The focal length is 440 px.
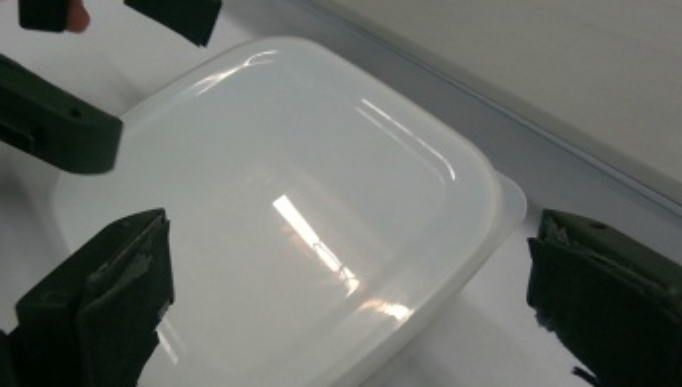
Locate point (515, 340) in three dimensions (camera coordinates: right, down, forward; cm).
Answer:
(6.4, 5.4, 16.2)

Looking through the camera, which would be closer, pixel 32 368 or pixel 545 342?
pixel 32 368

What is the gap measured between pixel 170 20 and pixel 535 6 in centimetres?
19.0

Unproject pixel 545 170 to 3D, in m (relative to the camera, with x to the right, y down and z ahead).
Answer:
(0.092, -0.010, 0.202)

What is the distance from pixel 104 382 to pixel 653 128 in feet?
0.70

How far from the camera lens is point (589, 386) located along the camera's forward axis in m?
0.15

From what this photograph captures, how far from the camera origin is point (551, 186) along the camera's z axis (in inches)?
7.76

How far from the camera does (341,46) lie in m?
0.27

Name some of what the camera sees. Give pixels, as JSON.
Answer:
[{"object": "container", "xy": [290, 214]}]

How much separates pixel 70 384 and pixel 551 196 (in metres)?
0.19

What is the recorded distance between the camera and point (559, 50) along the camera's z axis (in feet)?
0.72

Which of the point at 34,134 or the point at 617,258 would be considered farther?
the point at 34,134

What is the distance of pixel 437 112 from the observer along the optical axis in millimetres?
229

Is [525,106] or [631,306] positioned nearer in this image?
[631,306]

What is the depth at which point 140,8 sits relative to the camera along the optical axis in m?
0.18

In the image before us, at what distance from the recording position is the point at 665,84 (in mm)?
202

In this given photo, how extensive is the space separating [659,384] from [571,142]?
0.15m

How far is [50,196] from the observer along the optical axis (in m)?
0.22
